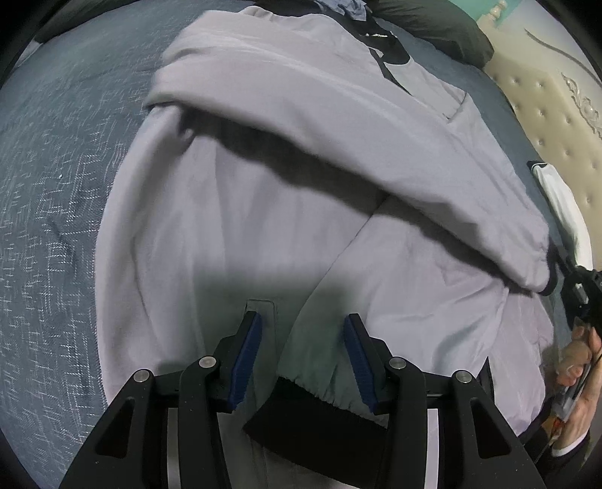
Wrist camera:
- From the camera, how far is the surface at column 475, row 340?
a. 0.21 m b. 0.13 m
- b. 0.13 m
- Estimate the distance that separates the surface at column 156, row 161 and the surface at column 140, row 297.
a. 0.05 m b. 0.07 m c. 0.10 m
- b. 0.07 m
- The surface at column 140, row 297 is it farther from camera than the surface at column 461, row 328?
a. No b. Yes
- a. No
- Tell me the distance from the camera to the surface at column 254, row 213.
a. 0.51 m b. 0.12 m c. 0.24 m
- b. 0.12 m
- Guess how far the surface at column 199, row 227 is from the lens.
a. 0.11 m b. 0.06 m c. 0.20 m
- a. 0.11 m
